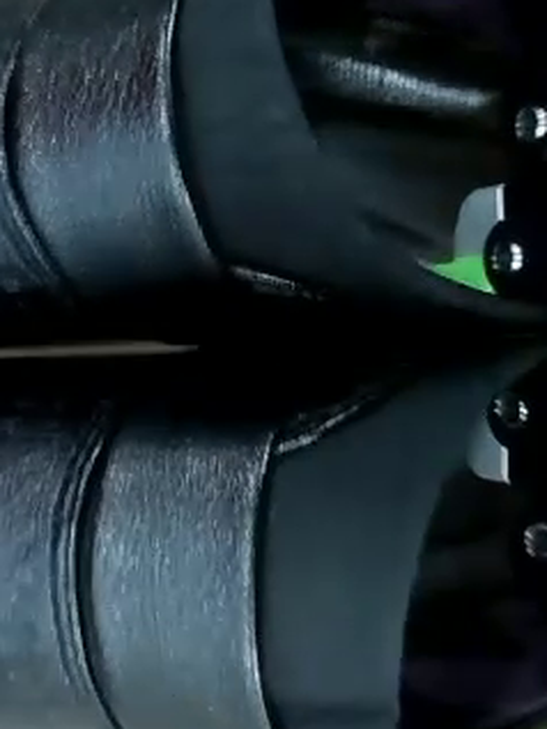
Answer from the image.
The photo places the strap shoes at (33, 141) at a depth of 10.7cm.
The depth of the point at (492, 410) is 10.5cm.
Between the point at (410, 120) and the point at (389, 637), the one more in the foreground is the point at (389, 637).
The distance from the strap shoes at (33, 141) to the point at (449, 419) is 6.6cm.
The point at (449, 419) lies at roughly 10.2cm from the camera.
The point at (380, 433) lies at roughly 10.3cm from the camera.
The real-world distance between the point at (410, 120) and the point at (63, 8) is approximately 5.3cm.
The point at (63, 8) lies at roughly 10.7cm from the camera.
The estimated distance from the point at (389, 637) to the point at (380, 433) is 2.5cm.
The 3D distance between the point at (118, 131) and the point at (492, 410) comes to 6.0cm.
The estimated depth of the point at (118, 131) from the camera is 10.4cm.
